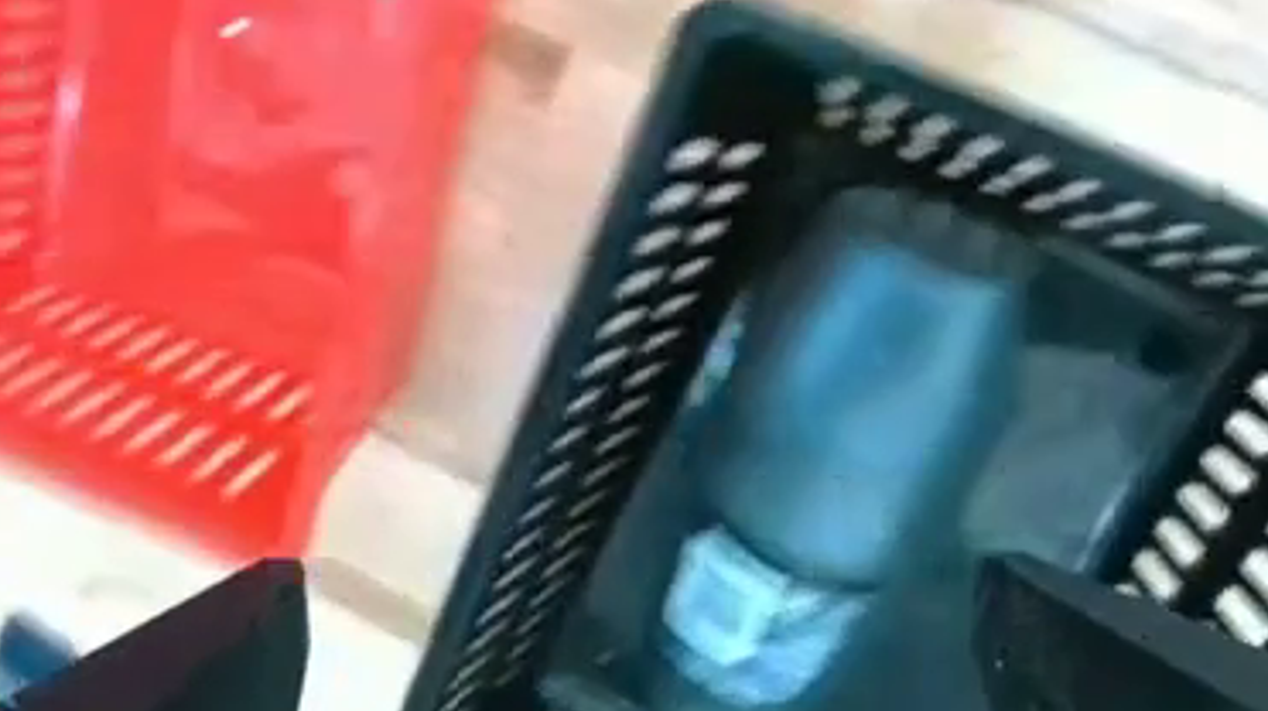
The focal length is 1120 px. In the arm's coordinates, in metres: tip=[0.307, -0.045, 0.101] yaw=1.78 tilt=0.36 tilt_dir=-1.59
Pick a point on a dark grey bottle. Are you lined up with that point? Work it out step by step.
Dark grey bottle: pixel (828, 487)
Where the gripper would land: (779, 441)
Gap right in the picture ~ 0.008 m
Gap up in the picture ~ -0.006 m
Picture right, in the arm's axes = (cos(yaw), sin(yaw)) = (cos(1.78), sin(1.78)) = (-0.208, 0.978)
Picture up, in the arm's axes = (-sin(yaw), cos(yaw)) = (-0.978, -0.208)
Move = gap right * picture right + gap up * picture up = 0.008 * (-0.208, 0.978) + (-0.006) * (-0.978, -0.208) = (0.004, 0.009) m
New position = tip + move = (0.307, -0.045) + (0.004, 0.009) = (0.311, -0.036) m
Length of the move = sqrt(0.004**2 + 0.009**2) = 0.010 m
Lined up (within 0.02 m)? 0.010 < 0.02, so yes
